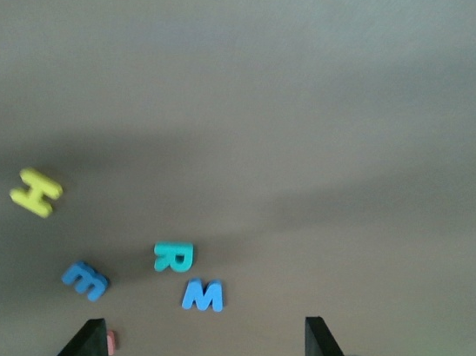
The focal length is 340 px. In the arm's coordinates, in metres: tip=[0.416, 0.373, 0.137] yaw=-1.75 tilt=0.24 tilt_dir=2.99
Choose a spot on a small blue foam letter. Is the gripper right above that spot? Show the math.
Small blue foam letter: pixel (195, 293)
Spot straight below the gripper: (213, 213)
Error right in the picture ≈ -0.018 m
Error up in the picture ≈ -0.078 m
Picture right, in the arm's axes = (cos(yaw), sin(yaw)) = (cos(-1.75), sin(-1.75)) = (-0.178, -0.984)
Picture up, in the arm's axes = (-sin(yaw), cos(yaw)) = (0.984, -0.178)
Move = error right × picture right + error up × picture up = -0.018 × (-0.178, -0.984) + (-0.078) × (0.984, -0.178) = (-0.074, 0.032) m
Goal = tip + move = (0.416, 0.373) + (-0.074, 0.032) = (0.342, 0.405) m
Distance to move = √((-0.074)² + 0.032²) = 0.081 m
Lined up (within 0.02 m)? 0.081 ≥ 0.02, so no
